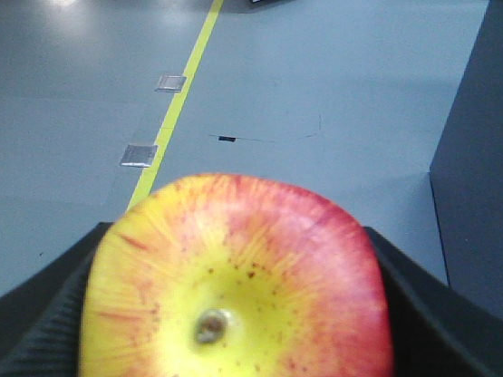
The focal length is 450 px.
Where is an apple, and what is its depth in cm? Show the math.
Position in the image: (247, 242)
Edge pixels: (89, 275), (381, 275)
Span in the image = 381 − 89 = 292 px
Actual span ≈ 6.0 cm
Distance = focal length × actual span / span in the image = 450 × 6.0 / 292 = 9.2 cm
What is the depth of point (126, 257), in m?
0.092
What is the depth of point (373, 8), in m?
2.369
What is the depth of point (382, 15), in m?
2.312
